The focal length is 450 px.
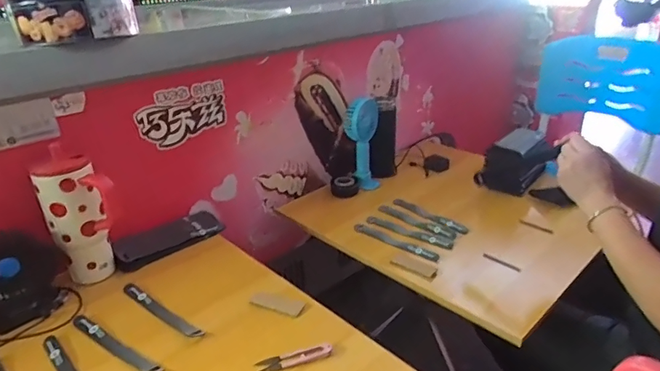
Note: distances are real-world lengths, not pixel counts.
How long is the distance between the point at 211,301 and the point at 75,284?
25.5cm

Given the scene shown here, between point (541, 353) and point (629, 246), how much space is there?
1.051 ft

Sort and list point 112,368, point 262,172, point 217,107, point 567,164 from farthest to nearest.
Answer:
point 262,172 > point 217,107 > point 567,164 > point 112,368

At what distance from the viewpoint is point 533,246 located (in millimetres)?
1008

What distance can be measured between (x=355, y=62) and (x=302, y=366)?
0.94 meters

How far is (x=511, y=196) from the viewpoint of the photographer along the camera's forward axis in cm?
110.7

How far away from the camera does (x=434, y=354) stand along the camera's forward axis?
120.6 centimetres

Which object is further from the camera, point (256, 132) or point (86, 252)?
point (256, 132)

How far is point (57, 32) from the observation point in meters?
0.71

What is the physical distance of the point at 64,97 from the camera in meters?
0.74

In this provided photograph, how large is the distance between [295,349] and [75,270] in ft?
1.36

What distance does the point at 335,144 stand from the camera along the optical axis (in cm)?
120.1

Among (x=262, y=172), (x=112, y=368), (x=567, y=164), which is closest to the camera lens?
(x=112, y=368)

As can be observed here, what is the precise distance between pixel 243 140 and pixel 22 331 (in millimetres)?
527

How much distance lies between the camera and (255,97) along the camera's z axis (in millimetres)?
978

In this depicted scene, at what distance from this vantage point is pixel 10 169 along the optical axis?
716 millimetres

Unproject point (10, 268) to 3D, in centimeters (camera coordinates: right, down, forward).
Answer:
(-47.4, 12.4, 67.3)

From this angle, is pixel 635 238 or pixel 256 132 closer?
pixel 635 238

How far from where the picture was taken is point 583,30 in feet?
4.43

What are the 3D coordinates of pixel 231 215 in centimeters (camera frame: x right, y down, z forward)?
(-22.5, 6.9, 103.7)

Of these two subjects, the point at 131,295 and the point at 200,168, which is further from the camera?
the point at 200,168

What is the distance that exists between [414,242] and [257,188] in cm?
38.8

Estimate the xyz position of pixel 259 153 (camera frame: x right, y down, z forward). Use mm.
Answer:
(-163, -74, 1042)
